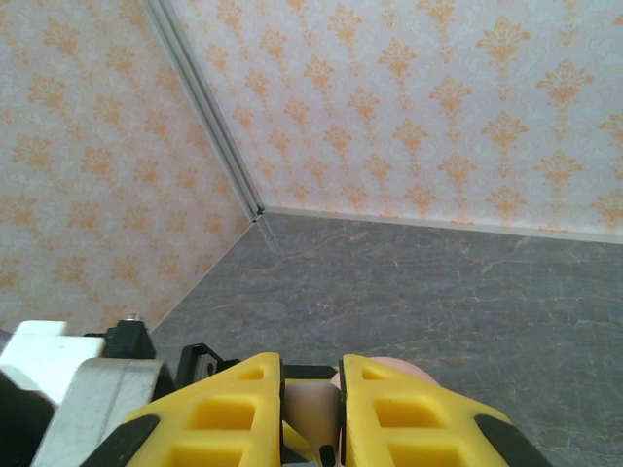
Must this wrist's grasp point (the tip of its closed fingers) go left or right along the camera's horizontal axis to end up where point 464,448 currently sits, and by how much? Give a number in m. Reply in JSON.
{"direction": "right", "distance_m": 0.022}

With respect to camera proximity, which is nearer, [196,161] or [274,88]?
[274,88]

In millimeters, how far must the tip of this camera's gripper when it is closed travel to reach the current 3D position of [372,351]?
445

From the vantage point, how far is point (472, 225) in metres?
0.66

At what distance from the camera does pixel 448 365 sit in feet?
1.52

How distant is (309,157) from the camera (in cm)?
77.9

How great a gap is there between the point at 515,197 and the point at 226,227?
24.27 inches

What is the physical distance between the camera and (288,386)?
0.08 metres

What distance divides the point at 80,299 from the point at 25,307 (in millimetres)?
80

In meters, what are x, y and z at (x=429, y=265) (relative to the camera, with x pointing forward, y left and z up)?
(0.607, -0.183, -0.056)

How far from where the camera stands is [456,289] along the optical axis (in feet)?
1.81

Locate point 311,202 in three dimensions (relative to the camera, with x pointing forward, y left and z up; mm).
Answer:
(863, 8, 62)

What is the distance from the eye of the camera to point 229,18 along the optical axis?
668mm

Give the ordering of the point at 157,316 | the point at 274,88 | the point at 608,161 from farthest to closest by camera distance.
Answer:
the point at 157,316 > the point at 274,88 > the point at 608,161

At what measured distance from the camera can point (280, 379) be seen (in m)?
0.08

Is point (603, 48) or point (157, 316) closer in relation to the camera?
point (603, 48)

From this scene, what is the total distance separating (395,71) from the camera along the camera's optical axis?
22.69 inches

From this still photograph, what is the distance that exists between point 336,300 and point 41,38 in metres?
0.60

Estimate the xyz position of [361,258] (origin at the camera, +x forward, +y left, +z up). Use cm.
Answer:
(67.1, -8.1, -4.9)

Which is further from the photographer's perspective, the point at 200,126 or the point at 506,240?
the point at 200,126

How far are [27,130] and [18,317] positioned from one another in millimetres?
287

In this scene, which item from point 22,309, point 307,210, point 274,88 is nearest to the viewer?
point 22,309

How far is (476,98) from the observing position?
54.1 centimetres

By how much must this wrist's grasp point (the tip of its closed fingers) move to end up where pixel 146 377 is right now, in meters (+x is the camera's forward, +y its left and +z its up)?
(0.011, 0.047, -0.005)

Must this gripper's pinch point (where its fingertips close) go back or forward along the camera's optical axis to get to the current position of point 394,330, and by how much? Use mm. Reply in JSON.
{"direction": "forward", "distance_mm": 436}

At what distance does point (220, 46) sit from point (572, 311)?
71.7cm

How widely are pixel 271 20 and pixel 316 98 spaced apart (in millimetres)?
146
